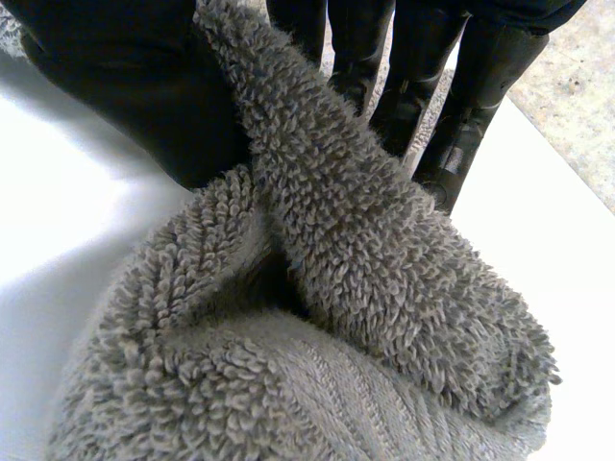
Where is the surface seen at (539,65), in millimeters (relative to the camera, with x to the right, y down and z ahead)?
(362, -248, 576)

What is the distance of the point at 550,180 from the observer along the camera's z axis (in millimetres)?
519

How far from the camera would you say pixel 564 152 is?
0.588 metres

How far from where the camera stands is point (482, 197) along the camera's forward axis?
1.434 feet

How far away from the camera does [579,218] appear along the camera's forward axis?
506 millimetres

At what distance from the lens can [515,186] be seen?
469mm

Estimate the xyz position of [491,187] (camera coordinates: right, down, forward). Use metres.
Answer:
(0.223, -0.047, 0.448)

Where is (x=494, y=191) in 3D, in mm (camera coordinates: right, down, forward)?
(226, -43, 447)

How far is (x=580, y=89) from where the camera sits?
552 mm

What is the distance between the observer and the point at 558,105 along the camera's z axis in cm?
57.5

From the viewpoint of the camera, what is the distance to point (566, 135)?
1.901ft

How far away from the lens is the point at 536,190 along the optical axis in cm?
48.8
